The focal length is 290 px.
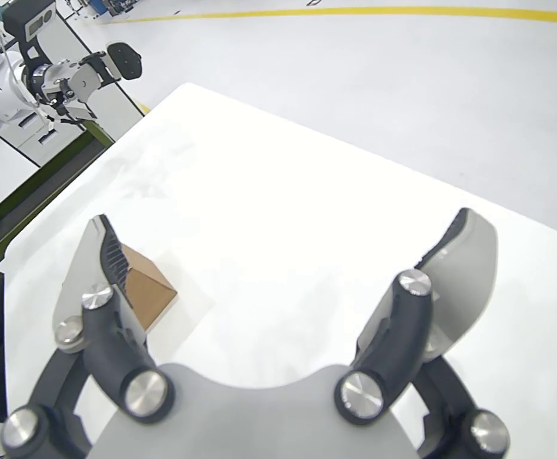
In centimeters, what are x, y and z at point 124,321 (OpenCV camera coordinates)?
(-4.1, 2.5, 7.8)

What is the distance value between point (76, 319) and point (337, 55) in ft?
5.99

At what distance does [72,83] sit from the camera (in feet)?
1.19

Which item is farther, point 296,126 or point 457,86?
point 457,86

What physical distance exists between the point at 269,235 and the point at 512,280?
24.2cm

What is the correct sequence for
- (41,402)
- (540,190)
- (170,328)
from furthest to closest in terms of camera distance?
1. (540,190)
2. (170,328)
3. (41,402)

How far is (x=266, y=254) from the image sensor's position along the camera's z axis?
349 mm

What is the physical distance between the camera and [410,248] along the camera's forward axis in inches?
11.16

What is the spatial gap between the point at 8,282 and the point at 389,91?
147.8 cm

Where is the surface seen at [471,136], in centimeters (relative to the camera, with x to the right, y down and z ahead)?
(70.9, -33.8, 100.1)

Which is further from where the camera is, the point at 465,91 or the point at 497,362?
the point at 465,91

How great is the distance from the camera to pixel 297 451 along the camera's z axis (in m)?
0.06

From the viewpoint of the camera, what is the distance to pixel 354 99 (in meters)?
1.31

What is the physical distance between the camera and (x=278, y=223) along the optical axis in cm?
36.1

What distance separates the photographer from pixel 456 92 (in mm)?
1117

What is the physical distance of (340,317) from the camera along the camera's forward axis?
282 mm

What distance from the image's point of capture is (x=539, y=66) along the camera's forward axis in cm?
102.4

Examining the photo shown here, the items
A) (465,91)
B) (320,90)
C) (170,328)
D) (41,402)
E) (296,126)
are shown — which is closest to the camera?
(41,402)

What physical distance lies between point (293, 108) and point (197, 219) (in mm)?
1214

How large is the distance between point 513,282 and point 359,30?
73.75 inches

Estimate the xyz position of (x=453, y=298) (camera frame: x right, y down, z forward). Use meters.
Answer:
(0.049, 0.019, 0.082)

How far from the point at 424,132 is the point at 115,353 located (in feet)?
4.13

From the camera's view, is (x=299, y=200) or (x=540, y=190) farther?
(x=540, y=190)
